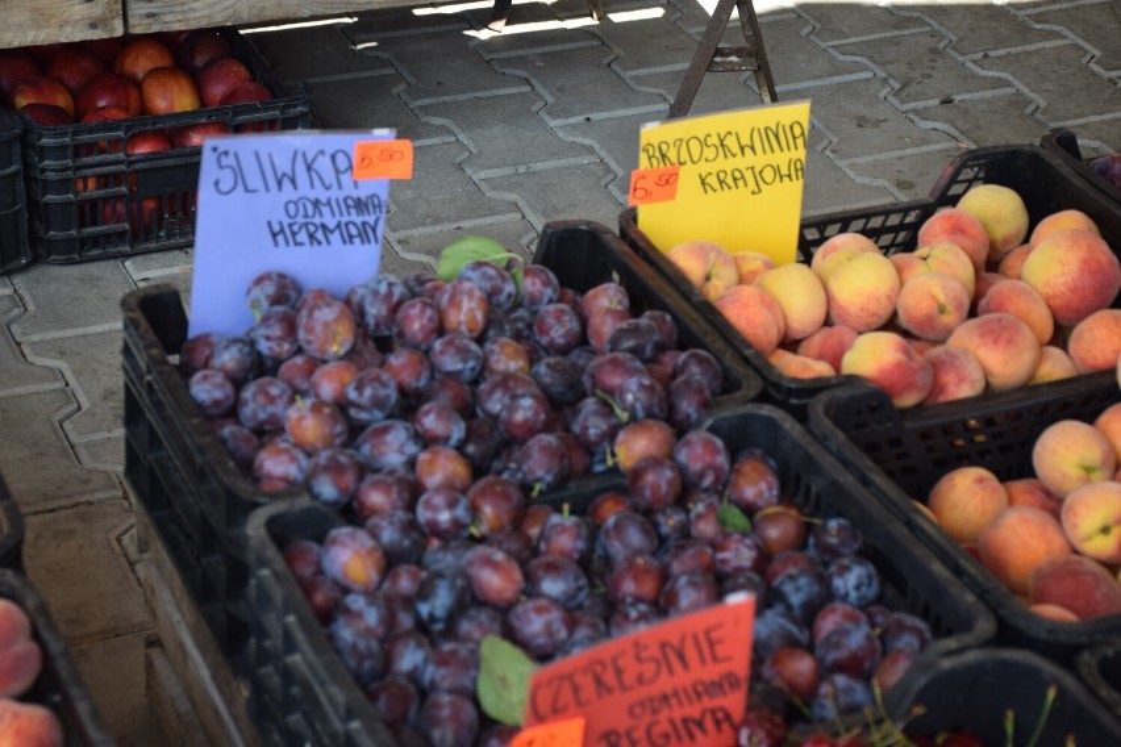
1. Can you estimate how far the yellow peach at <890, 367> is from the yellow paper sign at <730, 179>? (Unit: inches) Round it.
~9 inches
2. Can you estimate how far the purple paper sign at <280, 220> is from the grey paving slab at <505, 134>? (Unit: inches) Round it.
~42 inches
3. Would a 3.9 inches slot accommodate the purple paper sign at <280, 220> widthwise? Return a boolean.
false
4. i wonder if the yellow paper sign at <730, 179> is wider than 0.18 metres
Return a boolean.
false
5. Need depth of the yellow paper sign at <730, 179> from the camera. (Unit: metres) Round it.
It's roughly 1.68 metres from the lens.
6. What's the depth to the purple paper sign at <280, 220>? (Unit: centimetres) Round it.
The depth is 151 centimetres.
